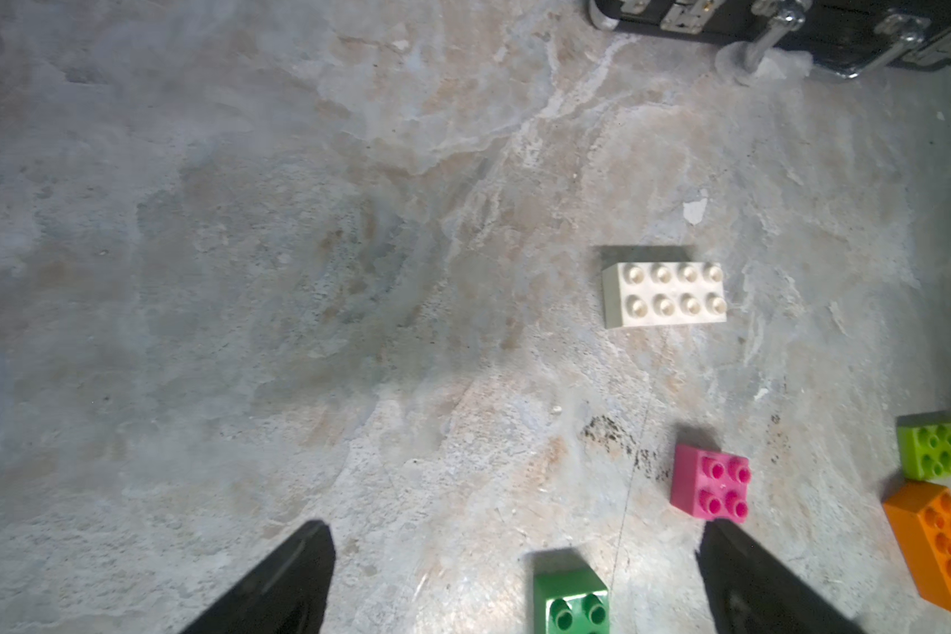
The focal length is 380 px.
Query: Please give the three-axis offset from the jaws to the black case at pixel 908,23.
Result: 243 mm to the right, 137 mm up and 223 mm forward in the hand's frame.
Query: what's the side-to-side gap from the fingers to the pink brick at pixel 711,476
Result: It comes to 101 mm to the right.
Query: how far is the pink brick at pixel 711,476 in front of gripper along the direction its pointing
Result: That'd be 77 mm.
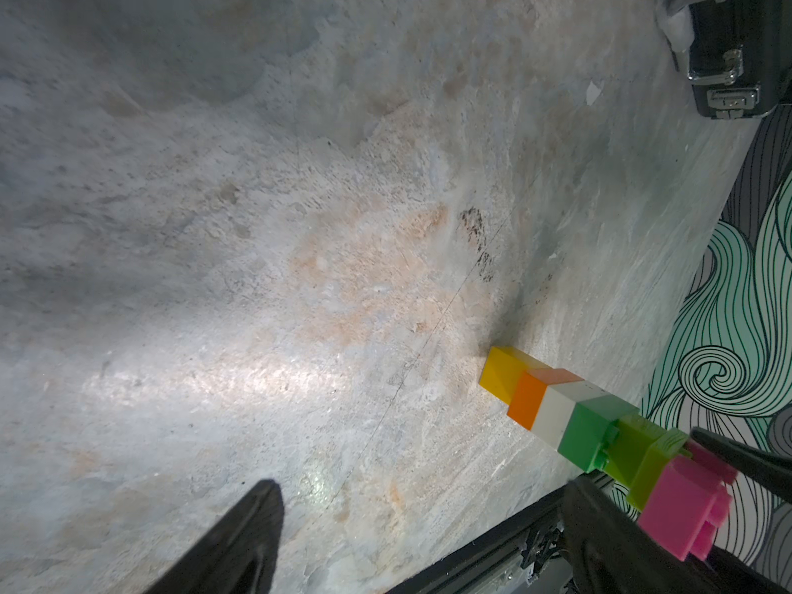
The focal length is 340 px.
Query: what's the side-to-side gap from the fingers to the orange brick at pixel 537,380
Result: It comes to 76 mm to the right.
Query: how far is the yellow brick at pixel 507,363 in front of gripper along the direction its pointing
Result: That'd be 145 mm.
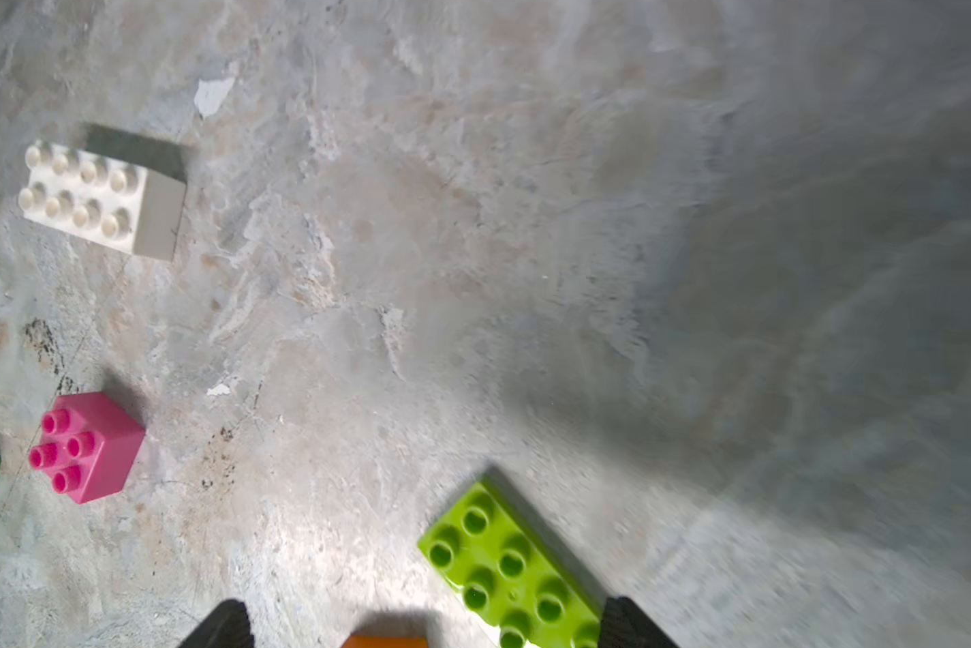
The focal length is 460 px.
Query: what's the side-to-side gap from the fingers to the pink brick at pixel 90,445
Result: It comes to 139 mm to the left.
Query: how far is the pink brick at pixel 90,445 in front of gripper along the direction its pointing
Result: That'd be 94 mm.
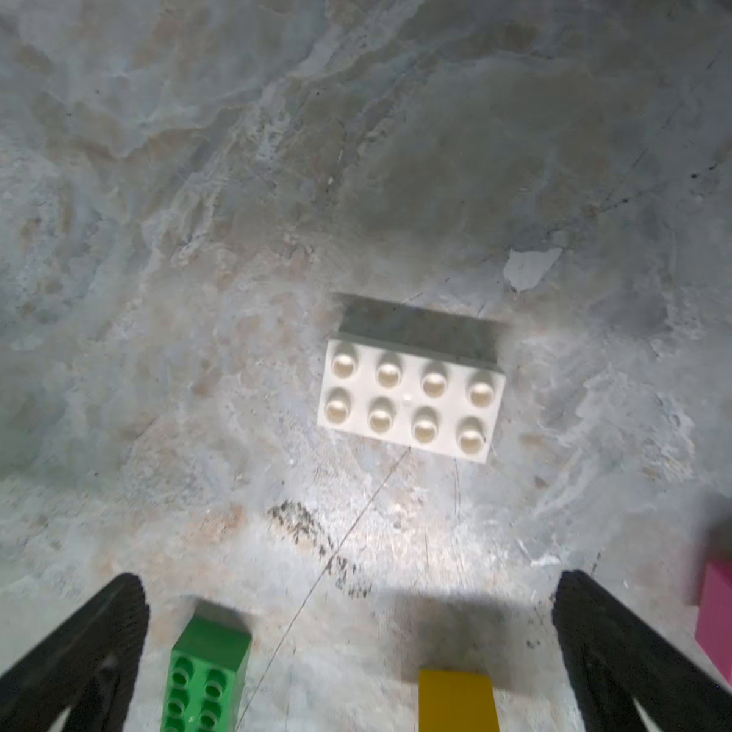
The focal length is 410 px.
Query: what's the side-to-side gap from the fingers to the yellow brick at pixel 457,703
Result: It comes to 47 mm to the right.
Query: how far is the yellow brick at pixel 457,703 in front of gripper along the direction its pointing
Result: That'd be 33 mm.
